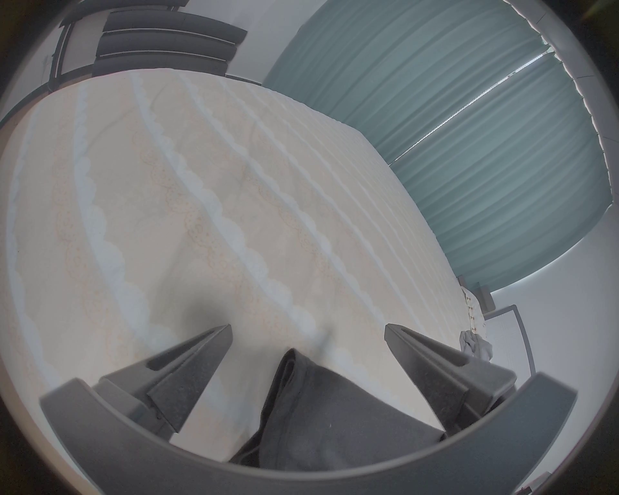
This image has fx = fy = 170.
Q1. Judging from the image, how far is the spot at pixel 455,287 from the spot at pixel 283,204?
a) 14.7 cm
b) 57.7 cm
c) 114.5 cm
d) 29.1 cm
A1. c

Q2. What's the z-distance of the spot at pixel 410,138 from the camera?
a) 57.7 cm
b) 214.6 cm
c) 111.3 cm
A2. c

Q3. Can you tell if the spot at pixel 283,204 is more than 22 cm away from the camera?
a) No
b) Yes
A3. a

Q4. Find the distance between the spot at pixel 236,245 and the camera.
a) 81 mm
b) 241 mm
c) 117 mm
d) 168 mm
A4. c

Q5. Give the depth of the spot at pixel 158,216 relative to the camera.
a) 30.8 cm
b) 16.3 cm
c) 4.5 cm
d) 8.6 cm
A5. d

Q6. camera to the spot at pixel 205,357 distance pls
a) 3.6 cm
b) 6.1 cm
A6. b

